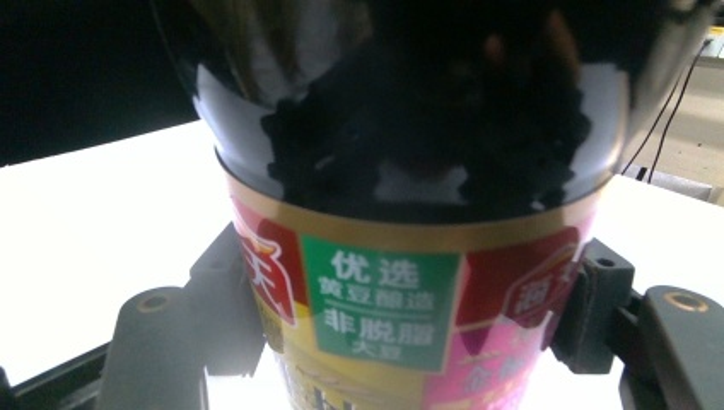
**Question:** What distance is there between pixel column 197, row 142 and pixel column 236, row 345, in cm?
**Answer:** Approximately 34.5 cm.

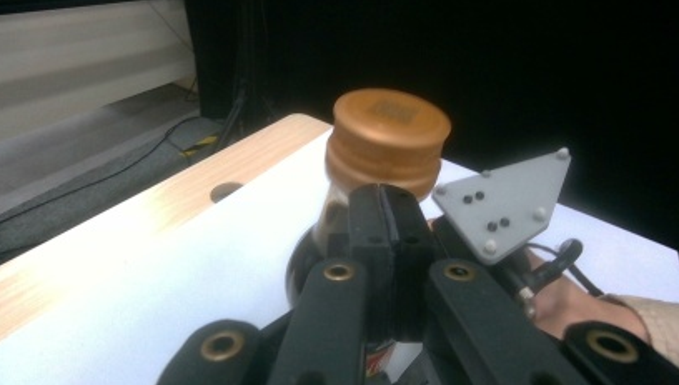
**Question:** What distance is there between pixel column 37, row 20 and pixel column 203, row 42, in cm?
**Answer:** Approximately 50.4 cm.

